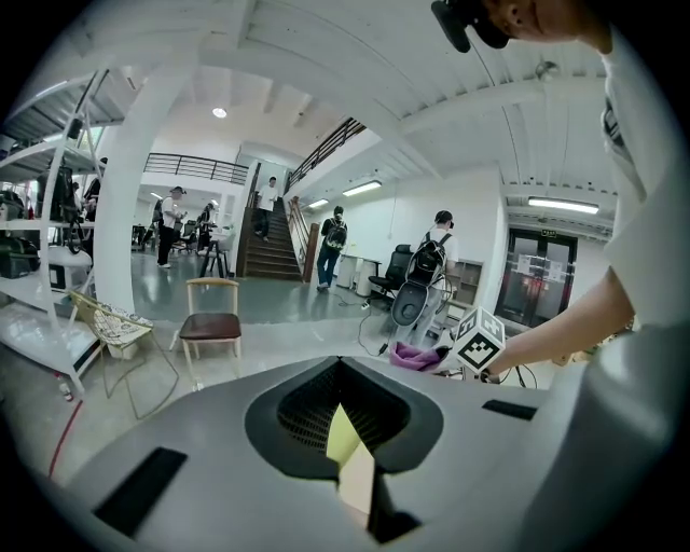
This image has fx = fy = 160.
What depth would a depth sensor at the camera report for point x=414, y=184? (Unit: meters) Approx. 2.79 m
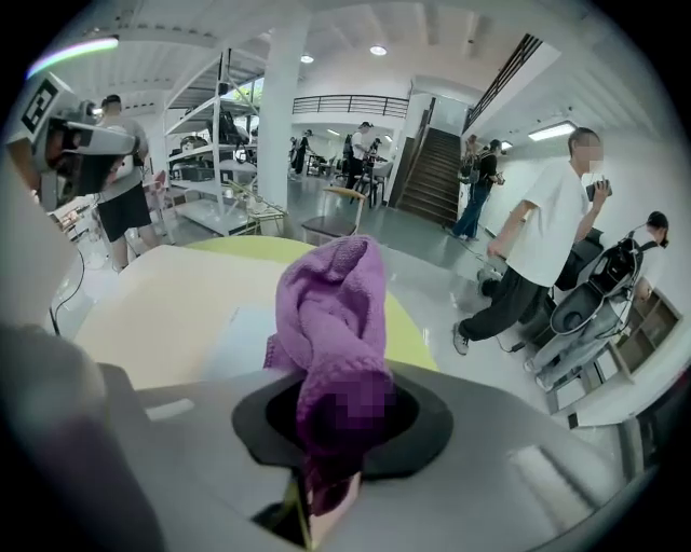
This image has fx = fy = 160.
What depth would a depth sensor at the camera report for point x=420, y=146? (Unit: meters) Approx. 3.65 m
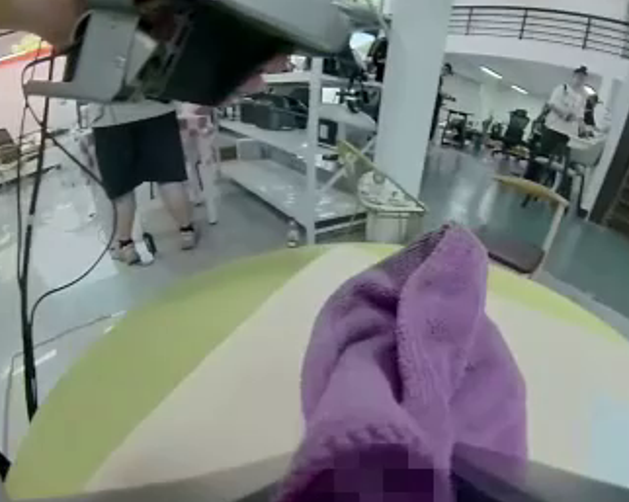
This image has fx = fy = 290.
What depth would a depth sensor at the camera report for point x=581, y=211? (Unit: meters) Approx. 2.22 m
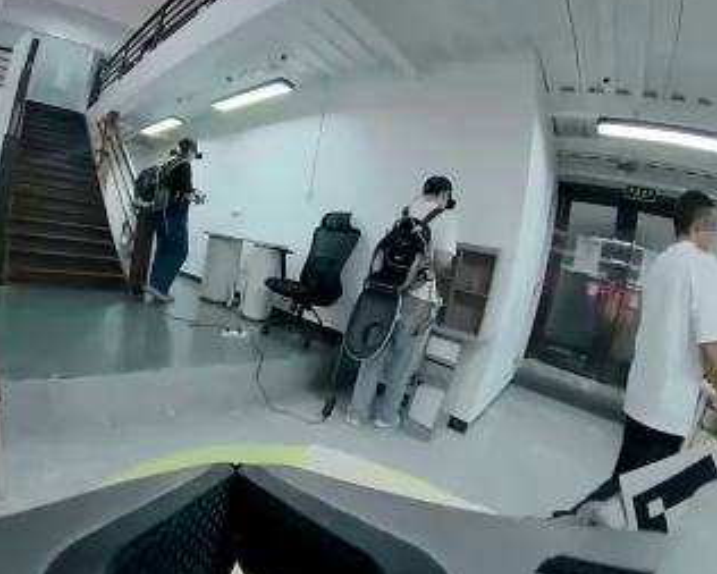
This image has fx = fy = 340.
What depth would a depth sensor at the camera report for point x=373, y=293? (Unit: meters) Approx. 2.20 m
